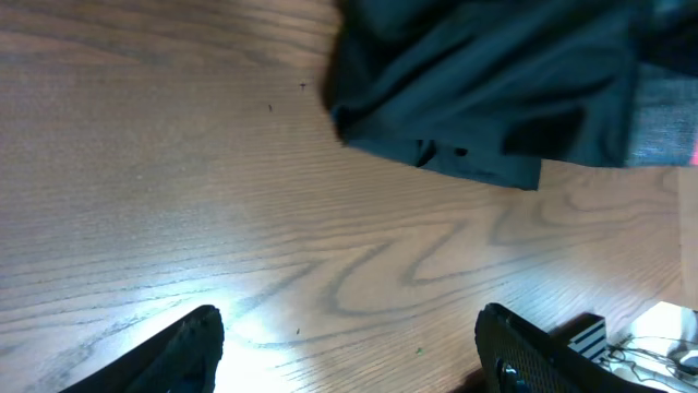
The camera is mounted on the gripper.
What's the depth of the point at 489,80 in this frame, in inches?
12.4 in.
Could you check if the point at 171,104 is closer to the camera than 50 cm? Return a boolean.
true
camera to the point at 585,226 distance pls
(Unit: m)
The camera is 0.559 m from the point at 585,226.
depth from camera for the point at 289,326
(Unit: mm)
Its depth is about 321 mm.
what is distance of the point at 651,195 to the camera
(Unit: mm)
668 mm.
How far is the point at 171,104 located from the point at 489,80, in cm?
Around 26.7 cm, point to point.
